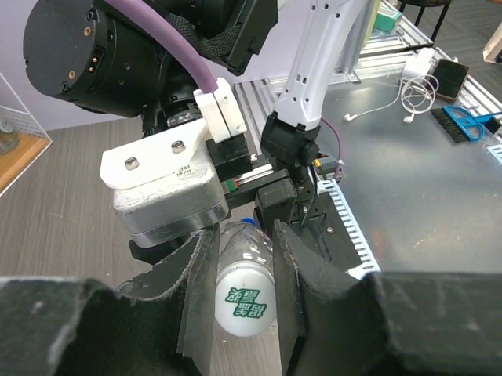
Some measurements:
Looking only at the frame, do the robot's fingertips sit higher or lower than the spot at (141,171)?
lower
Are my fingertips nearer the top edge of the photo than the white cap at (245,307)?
yes
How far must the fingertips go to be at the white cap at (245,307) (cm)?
3.8 cm
